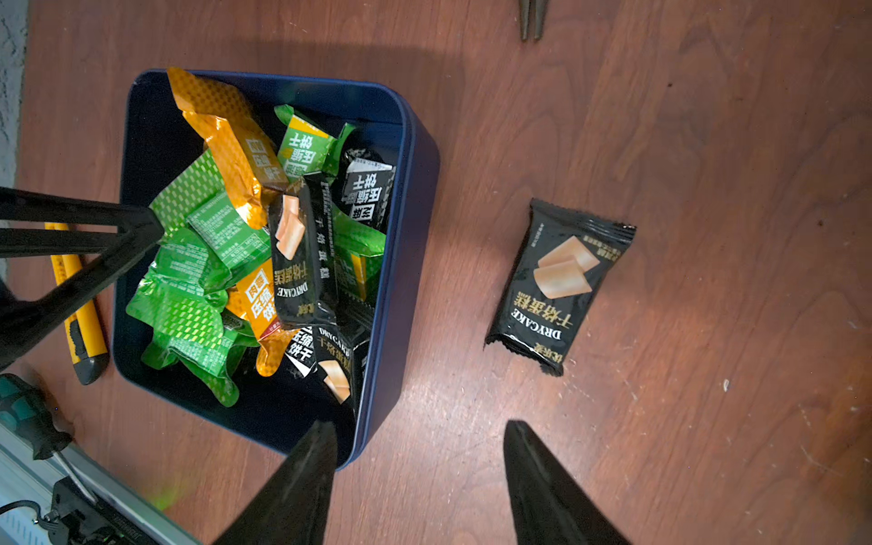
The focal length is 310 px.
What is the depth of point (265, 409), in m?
0.20
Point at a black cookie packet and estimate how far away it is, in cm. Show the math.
Position in the image: (573, 245)
Edges: (535, 360), (584, 212)
Size in the image = sqrt((584 - 535)**2 + (360 - 212)**2) = 156 px
True size ~ 8.1 cm
Distance from the camera = focal length * true size / size in the image = 310 * 8.1 / 156 = 16.1 cm
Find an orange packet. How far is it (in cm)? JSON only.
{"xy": [213, 105], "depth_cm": 17.0}
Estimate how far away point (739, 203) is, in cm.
15.3
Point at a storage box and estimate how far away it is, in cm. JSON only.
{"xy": [156, 167], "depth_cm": 20.7}
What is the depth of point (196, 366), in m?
0.20
